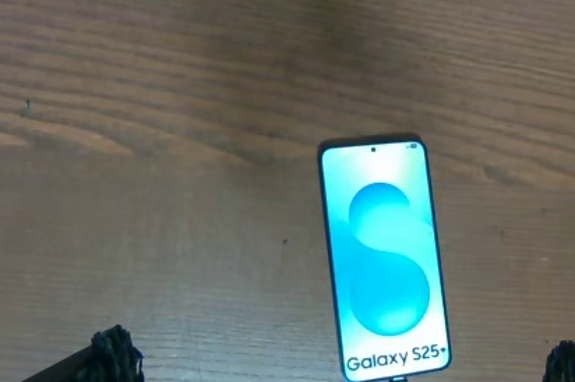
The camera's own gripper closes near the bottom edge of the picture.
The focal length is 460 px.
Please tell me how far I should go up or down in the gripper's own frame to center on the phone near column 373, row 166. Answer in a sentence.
The gripper's vertical error to the phone near column 373, row 166, expressed in its own frame, is 0.04 meters down.

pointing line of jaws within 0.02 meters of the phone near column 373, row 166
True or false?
false

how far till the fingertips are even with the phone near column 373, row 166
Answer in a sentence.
The along-axis distance from the fingertips to the phone near column 373, row 166 works out to 0.22 meters.

